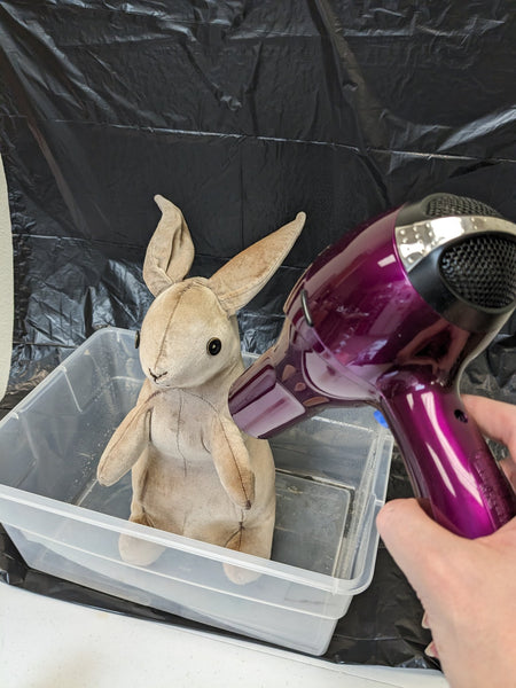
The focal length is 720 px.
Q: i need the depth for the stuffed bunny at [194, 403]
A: Looks like 570 mm.
